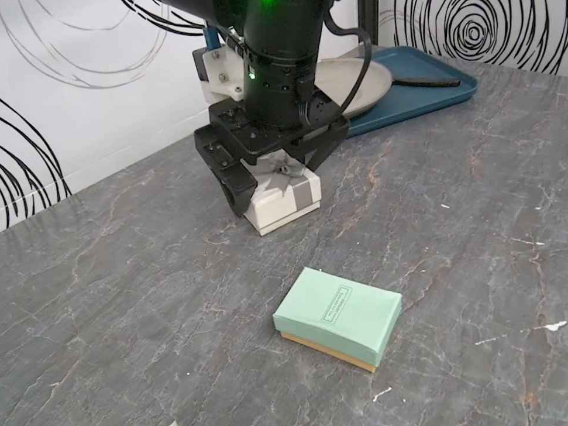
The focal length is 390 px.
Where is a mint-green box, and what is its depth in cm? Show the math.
Pixel: (342, 314)
Opposite edges: (286, 296), (391, 332)
Size in pixels = √((391 - 286)² + (332 - 296)²) = 111 px
Physical size ≈ 8.0 cm
Distance from the camera = focal length · physical size / size in pixels = 390 · 8.0 / 111 = 28.1 cm
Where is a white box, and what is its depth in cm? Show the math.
Pixel: (288, 195)
Opposite edges: (251, 200), (311, 171)
Size in pixels = √((311 - 251)² + (200 - 171)²) = 67 px
Physical size ≈ 6.9 cm
Distance from the camera = focal length · physical size / size in pixels = 390 · 6.9 / 67 = 40.2 cm
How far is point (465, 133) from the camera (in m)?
0.483
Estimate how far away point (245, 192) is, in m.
0.338
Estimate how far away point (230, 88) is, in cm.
37.2
